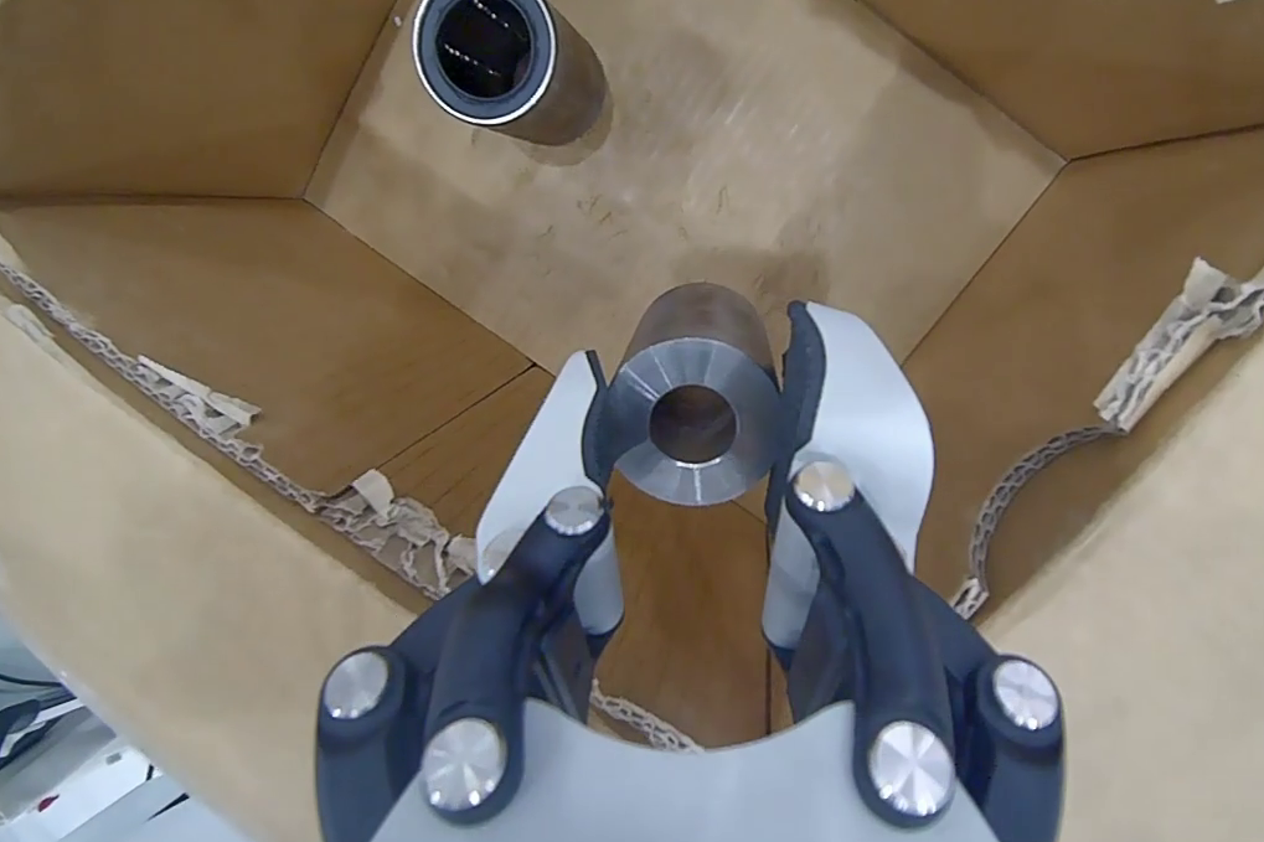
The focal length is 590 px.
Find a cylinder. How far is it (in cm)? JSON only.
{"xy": [500, 56], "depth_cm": 22.3}
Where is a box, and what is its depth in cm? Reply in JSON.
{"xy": [974, 47], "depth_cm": 21.4}
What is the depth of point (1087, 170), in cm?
22.4
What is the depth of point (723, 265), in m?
0.274
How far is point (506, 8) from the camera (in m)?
0.199
